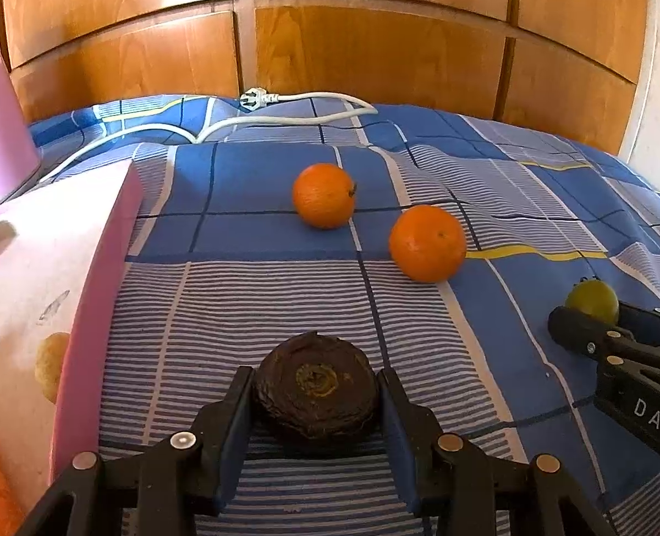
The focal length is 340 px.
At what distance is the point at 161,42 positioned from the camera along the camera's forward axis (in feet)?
1.080

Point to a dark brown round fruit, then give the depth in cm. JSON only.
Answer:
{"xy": [316, 392], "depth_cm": 10.0}

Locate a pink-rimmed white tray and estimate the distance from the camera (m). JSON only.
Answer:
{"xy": [92, 301], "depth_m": 0.113}

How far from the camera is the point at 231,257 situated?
178mm

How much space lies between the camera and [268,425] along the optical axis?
0.097 metres

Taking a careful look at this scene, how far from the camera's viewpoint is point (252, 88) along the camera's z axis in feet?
1.282

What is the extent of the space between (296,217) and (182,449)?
162 mm

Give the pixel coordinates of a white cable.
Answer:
(290, 121)

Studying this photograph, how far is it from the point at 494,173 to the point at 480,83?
251mm

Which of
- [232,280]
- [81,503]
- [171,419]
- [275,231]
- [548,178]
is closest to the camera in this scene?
[81,503]

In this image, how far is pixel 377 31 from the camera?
0.367 metres

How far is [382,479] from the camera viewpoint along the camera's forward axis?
0.093 metres

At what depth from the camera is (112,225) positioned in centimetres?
14.9

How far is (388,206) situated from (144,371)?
177 mm

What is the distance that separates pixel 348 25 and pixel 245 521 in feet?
1.601

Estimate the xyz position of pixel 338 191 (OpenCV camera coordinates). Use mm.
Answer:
(5, -43, 188)

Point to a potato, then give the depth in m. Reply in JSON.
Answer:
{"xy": [51, 367], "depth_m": 0.086}

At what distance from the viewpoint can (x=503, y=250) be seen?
0.197 m

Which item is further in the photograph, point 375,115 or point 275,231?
point 375,115

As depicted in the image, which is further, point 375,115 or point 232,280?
point 375,115

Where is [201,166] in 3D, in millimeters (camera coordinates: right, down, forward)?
(-99, -80, 240)
